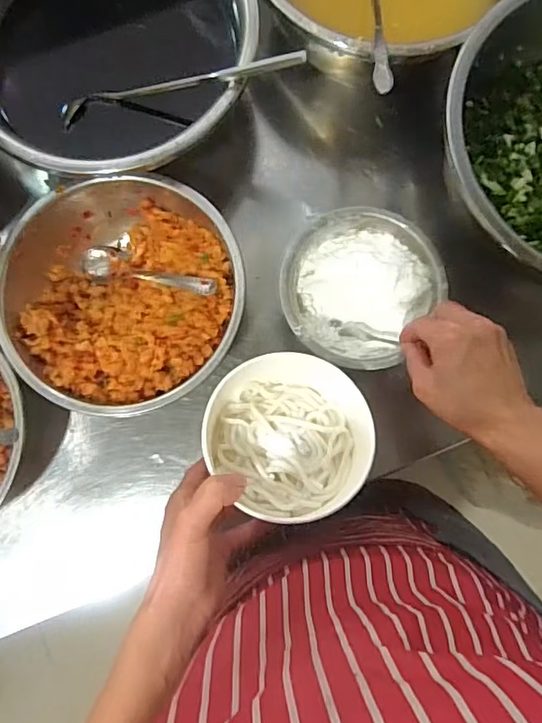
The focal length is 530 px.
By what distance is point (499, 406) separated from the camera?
14.78 inches

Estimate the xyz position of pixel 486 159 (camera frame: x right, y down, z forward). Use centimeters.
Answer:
(20.1, -19.1, 50.0)

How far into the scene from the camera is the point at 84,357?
0.478 m

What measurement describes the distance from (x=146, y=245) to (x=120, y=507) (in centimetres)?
26.4

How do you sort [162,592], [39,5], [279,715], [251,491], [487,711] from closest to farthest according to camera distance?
[487,711] → [279,715] → [162,592] → [251,491] → [39,5]

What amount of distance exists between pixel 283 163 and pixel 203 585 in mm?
539

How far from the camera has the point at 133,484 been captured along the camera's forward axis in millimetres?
530

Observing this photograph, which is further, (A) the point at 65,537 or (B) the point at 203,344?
(A) the point at 65,537

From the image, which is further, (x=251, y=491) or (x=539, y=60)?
(x=539, y=60)

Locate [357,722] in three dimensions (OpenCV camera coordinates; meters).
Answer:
(0.031, 0.130, 0.201)

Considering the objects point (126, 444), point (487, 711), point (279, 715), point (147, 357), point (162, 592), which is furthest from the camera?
point (126, 444)

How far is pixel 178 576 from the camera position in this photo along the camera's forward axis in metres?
0.357

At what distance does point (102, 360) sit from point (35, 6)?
52.0 centimetres

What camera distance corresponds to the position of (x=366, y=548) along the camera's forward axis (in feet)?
1.327

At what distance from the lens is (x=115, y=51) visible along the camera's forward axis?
29.79 inches

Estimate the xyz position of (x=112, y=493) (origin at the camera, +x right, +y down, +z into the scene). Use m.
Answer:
(-0.158, 0.131, 0.532)

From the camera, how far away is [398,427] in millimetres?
569

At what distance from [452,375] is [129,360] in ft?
0.869

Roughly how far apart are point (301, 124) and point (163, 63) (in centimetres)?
29.1

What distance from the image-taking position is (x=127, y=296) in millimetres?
512

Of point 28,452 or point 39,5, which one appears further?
point 39,5

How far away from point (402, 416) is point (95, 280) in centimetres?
34.5

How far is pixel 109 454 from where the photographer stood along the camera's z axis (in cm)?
52.2
